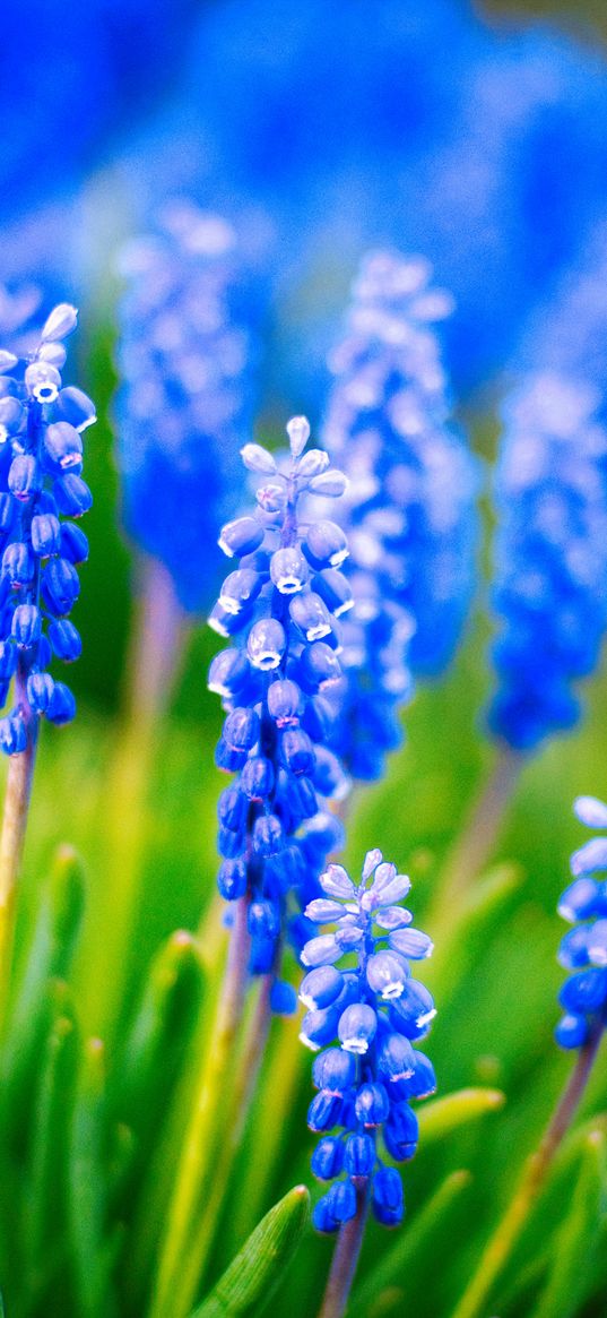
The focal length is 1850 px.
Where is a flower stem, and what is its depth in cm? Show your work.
Position in the image: (476, 837)
Endpoints: (433, 936), (516, 751)
Apparent size = √((516 − 433)² + (936 − 751)²) = 203 px
Actual size ≈ 2.9 cm
Distance from the camera = focal length × actual size / apparent size = 1850 × 2.9 / 203 = 26.4 cm
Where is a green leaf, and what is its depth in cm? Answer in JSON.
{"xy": [456, 1111], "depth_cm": 19.0}
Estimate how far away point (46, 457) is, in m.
0.164
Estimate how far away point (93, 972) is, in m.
0.243
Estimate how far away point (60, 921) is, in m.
0.197
